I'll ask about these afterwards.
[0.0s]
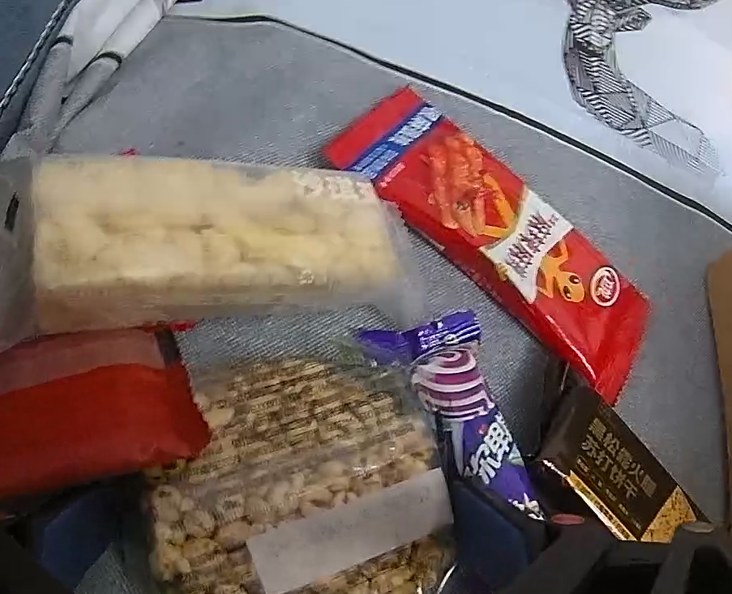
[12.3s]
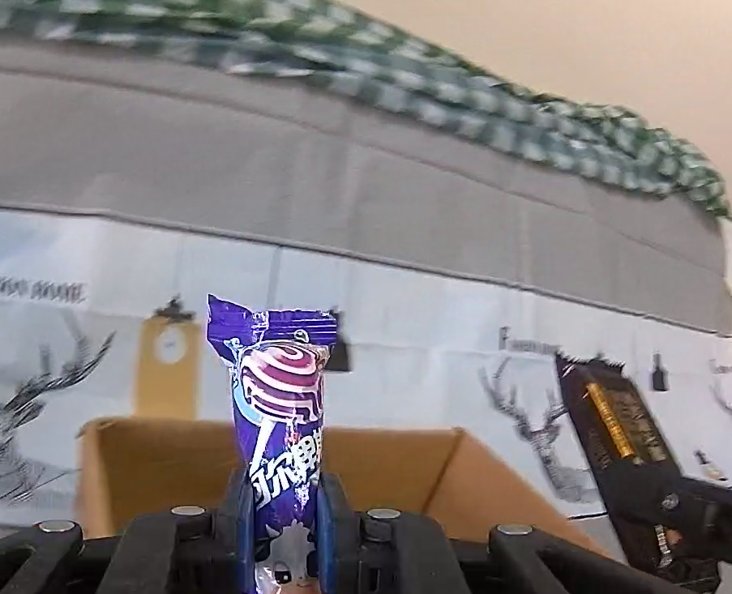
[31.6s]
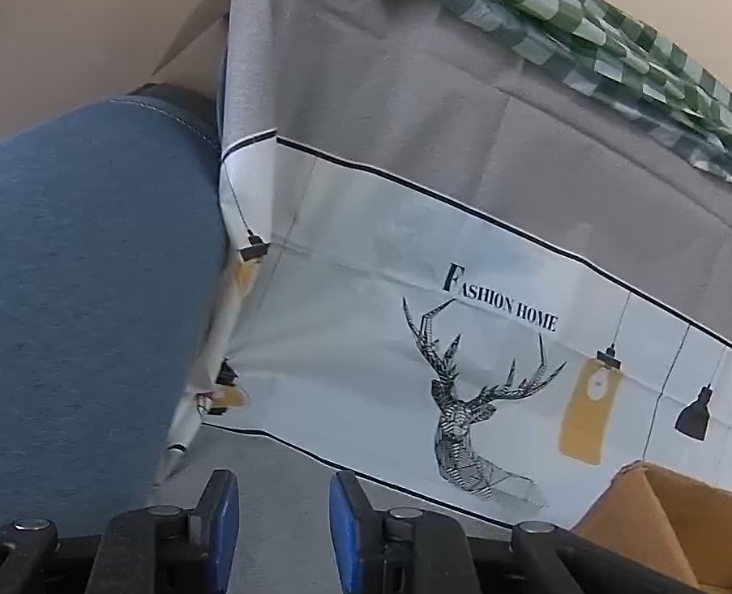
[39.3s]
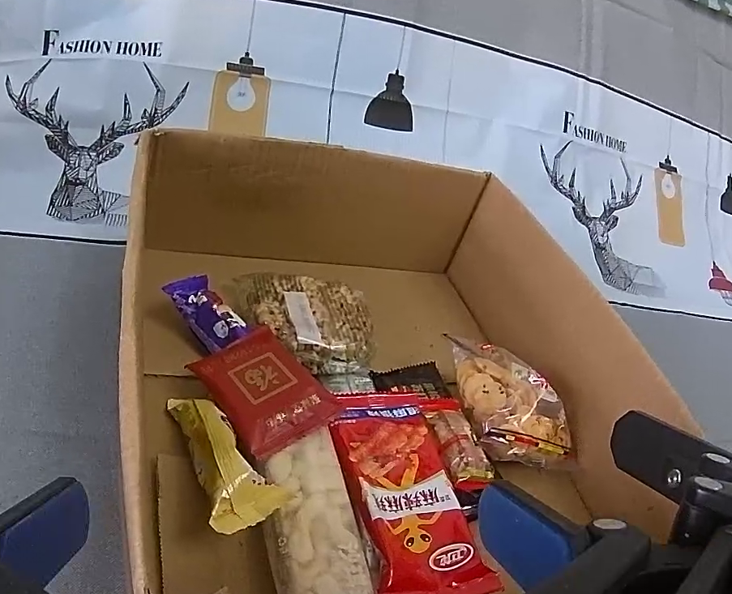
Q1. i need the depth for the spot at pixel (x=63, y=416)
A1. 33.3cm

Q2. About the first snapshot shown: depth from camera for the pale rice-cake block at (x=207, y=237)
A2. 15.2cm

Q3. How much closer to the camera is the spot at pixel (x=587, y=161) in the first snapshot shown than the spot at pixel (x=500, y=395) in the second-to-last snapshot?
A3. 31.8cm

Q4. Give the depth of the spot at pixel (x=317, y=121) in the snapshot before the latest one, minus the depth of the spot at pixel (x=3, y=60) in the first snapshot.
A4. 38.7cm

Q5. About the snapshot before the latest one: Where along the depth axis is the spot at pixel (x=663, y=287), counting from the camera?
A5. 64.1cm

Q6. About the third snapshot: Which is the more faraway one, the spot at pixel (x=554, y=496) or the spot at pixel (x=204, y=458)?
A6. The spot at pixel (x=554, y=496)

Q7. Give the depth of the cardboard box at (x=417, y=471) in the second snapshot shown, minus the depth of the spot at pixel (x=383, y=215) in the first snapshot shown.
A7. 25.6cm

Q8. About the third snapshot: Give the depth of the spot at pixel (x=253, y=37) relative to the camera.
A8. 46.1cm

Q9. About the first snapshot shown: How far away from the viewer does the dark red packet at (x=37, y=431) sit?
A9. 12.0cm

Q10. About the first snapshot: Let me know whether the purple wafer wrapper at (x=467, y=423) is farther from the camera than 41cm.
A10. No

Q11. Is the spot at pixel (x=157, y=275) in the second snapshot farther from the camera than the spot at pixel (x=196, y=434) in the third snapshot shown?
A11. Yes

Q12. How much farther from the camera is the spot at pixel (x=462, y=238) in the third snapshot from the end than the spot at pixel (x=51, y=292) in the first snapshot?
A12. 60.5cm

